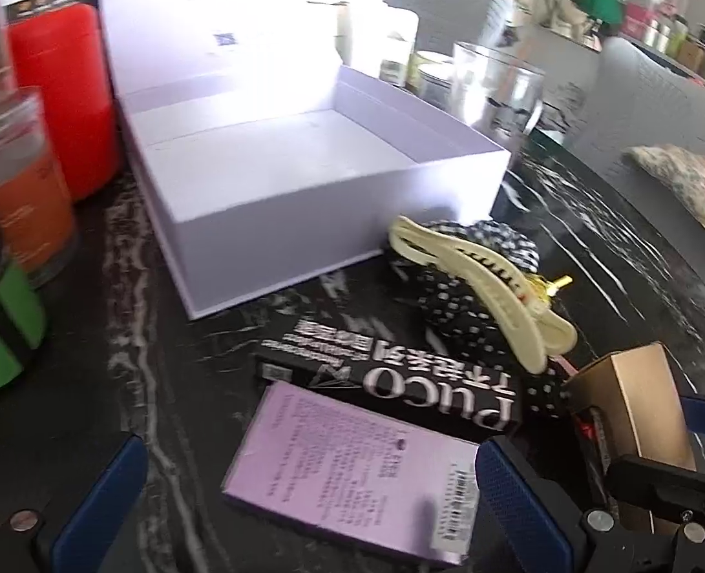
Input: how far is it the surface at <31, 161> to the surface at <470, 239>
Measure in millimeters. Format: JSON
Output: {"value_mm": 251}
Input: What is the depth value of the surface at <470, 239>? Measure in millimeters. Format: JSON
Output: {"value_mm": 221}
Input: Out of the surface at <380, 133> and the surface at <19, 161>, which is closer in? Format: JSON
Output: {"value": "surface at <19, 161>"}
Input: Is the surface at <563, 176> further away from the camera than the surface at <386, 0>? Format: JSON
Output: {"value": false}
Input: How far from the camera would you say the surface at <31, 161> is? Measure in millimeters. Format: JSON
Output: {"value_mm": 155}
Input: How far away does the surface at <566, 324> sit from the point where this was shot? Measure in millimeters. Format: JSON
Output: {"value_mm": 168}
